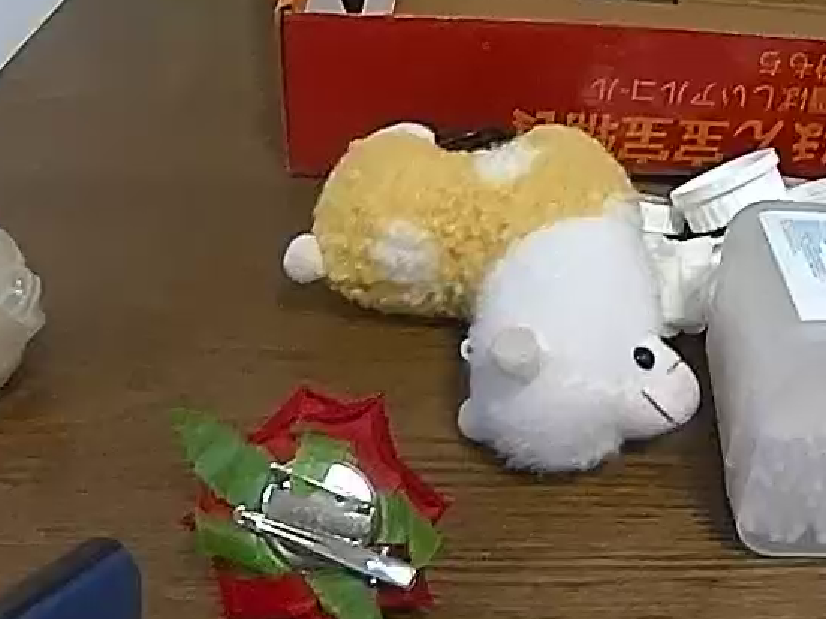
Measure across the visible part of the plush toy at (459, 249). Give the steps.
Actual span ~ 5.2 cm
Edges: (459, 317), (460, 153)
Span in the image = sqrt((460 - 459)**2 + (317 - 153)**2) = 164 px
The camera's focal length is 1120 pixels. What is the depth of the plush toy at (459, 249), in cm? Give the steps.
Depth = focal length * actual span / span in the image = 1120 * 5.2 / 164 = 35.5 cm
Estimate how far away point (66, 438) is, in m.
0.315
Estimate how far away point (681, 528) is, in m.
0.298
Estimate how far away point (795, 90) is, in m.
0.423
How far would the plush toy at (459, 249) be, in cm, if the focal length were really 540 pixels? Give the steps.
Depth = focal length * actual span / span in the image = 540 * 5.2 / 164 = 17.1 cm
